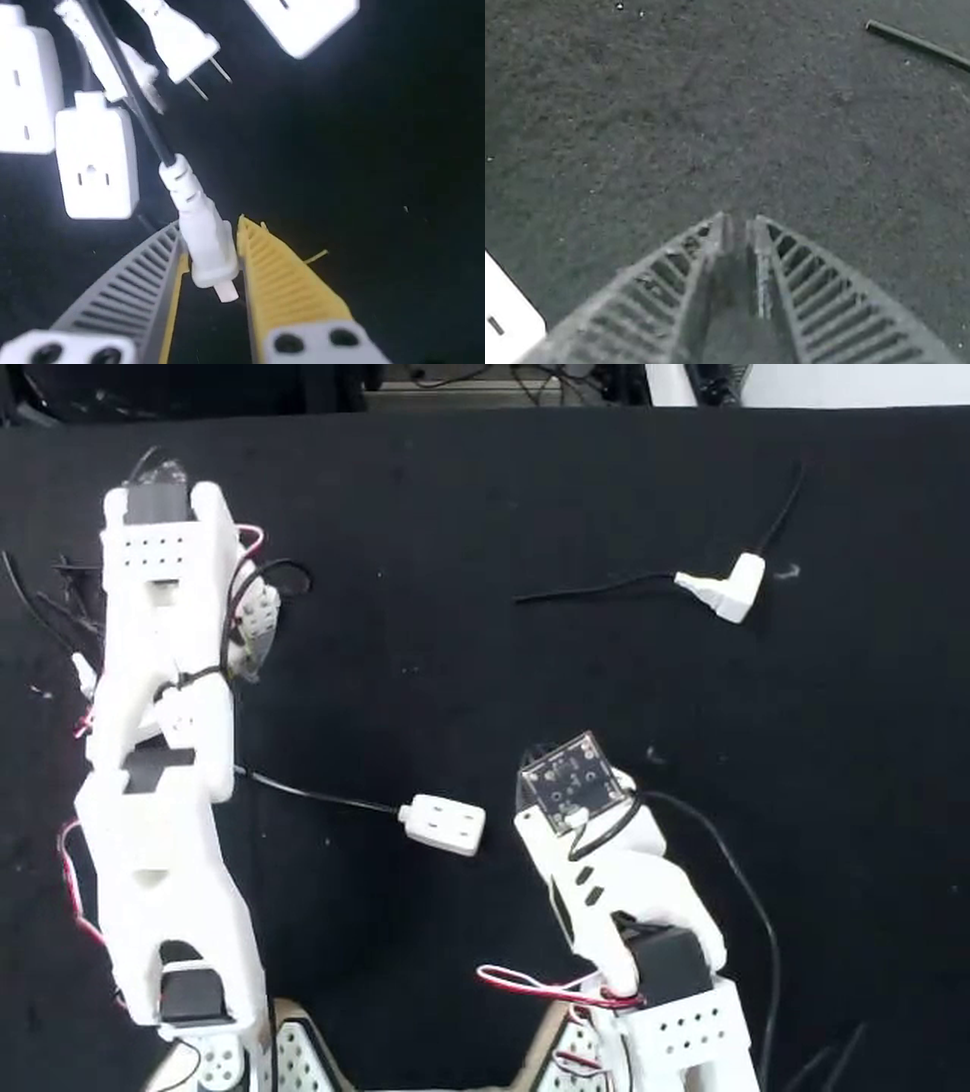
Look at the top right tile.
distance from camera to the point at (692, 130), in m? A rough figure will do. Depth: 0.21 m.
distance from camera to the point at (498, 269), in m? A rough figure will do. Depth: 0.18 m.
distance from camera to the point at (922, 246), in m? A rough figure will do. Depth: 0.21 m.
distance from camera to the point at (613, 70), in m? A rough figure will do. Depth: 0.21 m.
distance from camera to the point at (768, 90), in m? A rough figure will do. Depth: 0.22 m.
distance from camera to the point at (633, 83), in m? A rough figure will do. Depth: 0.21 m.
